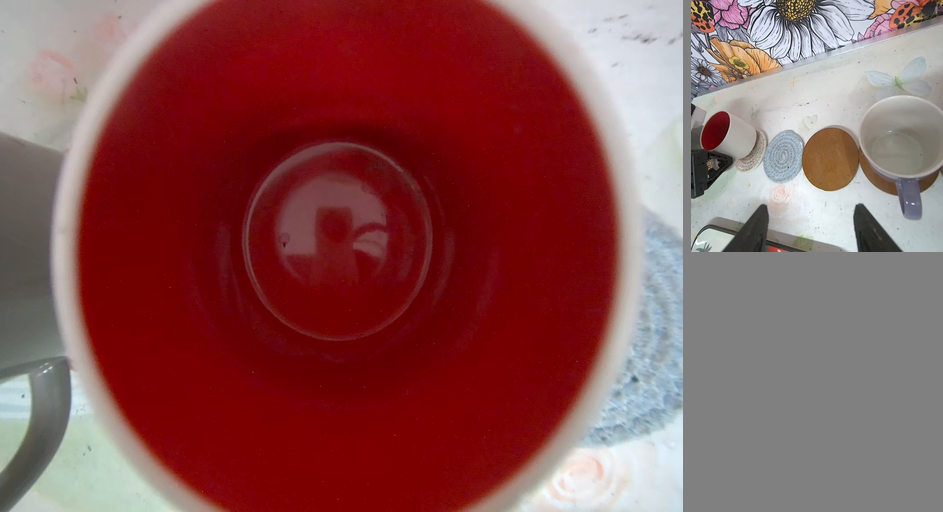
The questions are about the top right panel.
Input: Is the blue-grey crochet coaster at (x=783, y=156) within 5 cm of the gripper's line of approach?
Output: No.
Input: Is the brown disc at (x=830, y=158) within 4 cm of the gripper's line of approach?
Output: No.
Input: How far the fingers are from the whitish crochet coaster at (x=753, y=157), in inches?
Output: 11.7 in.
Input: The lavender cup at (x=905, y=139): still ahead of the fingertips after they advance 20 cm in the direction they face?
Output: No.
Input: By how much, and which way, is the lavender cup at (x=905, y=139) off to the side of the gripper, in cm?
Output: 14.9 cm right.
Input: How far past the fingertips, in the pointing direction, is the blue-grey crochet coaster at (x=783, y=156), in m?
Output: 0.201 m.
